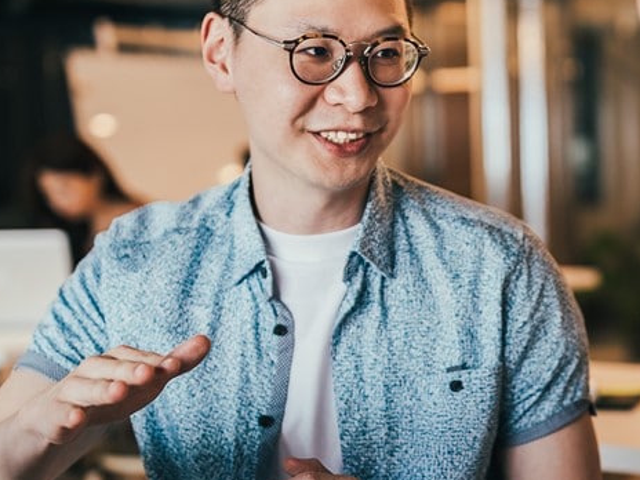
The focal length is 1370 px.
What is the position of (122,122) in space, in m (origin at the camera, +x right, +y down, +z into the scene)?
(-1.32, -0.80, 9.53)

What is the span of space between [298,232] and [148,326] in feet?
0.76

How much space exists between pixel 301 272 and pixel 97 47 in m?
7.90

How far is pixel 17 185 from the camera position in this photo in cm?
899

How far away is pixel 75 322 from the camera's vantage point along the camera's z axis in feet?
6.23

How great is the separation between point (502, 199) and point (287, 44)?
7515 millimetres

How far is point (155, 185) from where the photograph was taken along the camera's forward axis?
9.62 meters

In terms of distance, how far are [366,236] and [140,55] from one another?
26.6 feet

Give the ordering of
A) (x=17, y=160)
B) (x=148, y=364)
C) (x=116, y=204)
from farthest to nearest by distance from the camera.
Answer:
(x=17, y=160)
(x=116, y=204)
(x=148, y=364)

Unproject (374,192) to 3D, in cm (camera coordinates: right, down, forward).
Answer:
(7, -6, 184)

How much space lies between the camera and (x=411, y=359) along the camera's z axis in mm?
1771

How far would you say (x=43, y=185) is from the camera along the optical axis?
17.7 ft

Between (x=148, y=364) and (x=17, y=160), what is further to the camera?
(x=17, y=160)

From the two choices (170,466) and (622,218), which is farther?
(622,218)

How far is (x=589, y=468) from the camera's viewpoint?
5.92ft

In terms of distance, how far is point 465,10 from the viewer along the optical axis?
9952 millimetres

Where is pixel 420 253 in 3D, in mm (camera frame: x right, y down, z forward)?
(132, 17, 1819)

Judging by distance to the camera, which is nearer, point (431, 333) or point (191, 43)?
point (431, 333)

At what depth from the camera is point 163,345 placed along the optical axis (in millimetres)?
1845

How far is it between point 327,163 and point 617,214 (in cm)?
821

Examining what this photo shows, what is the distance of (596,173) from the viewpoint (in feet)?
31.5

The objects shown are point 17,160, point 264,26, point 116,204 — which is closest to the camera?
point 264,26

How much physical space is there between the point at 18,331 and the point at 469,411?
3.39 meters
